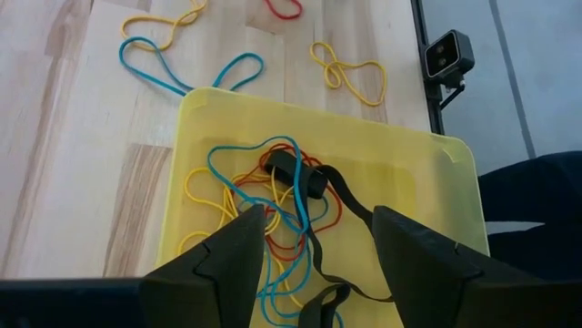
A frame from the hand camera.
closer one (point x=407, y=94, point x=198, y=15): point x=198, y=15
distant one of point x=416, y=304, the bin at x=399, y=159: the bin at x=399, y=159
more remote of point x=357, y=244 and point x=471, y=121: point x=471, y=121
point x=366, y=107 observed depth: 0.330 m
measured depth of point x=168, y=50: 0.266 m
